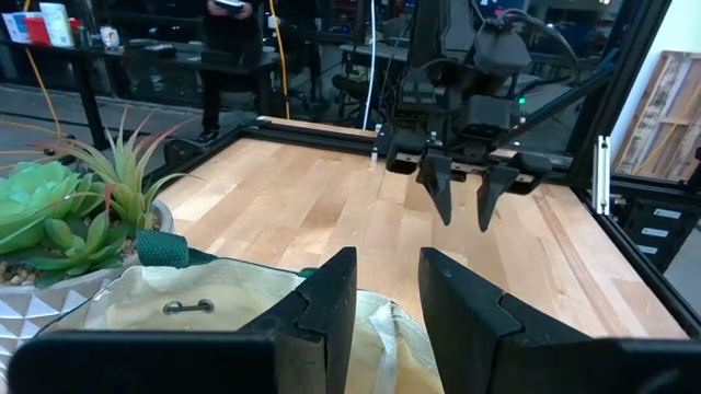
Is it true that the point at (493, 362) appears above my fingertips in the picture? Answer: no
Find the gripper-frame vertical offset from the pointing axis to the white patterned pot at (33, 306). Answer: down: 76 millimetres
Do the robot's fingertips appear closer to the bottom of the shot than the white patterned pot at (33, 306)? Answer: no
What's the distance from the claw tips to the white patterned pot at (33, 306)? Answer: about 229 millimetres
